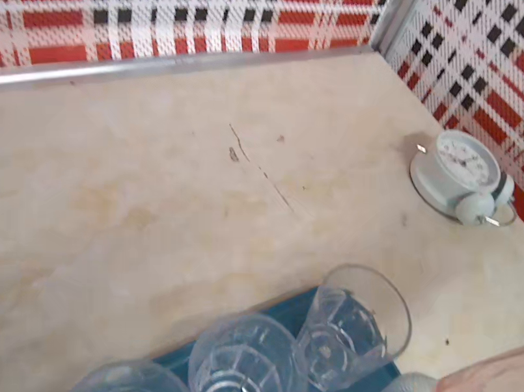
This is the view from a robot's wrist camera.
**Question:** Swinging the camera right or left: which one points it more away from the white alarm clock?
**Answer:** Left.

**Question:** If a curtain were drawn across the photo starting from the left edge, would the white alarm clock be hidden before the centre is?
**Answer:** No.

